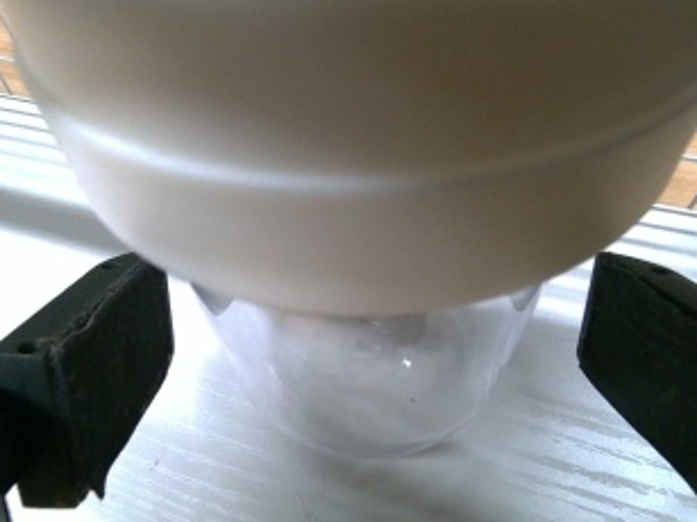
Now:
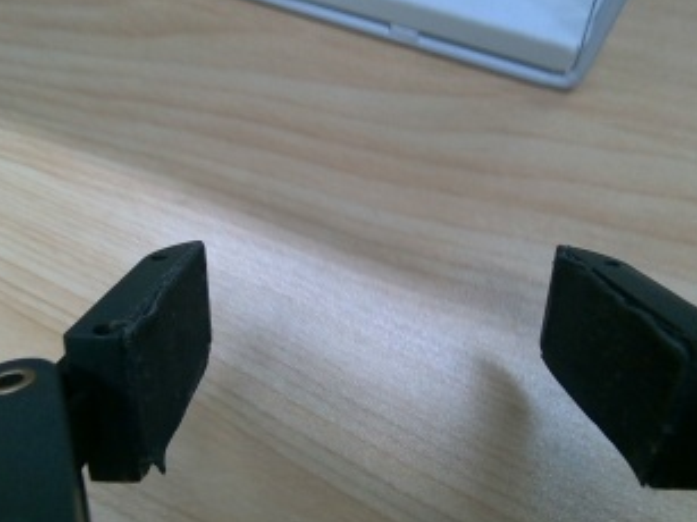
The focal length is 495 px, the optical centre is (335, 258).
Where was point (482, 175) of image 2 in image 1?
out of view
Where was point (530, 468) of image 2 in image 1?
out of view
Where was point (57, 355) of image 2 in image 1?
on the gripper
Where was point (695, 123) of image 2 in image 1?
out of view
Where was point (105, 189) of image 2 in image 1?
out of view
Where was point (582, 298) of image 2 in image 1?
on the gripper
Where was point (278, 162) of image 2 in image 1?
out of view
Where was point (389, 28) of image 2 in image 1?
out of view
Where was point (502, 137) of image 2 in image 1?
out of view
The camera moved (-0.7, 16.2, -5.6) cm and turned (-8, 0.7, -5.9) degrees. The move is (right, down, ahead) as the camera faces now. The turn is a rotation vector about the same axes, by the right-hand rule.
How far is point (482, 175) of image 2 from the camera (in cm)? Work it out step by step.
Match in image 1: out of view, so can't triangulate
Depth: about 14.3 cm
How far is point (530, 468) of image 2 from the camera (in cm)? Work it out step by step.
Match in image 1: out of view, so can't triangulate
Depth: about 10.2 cm
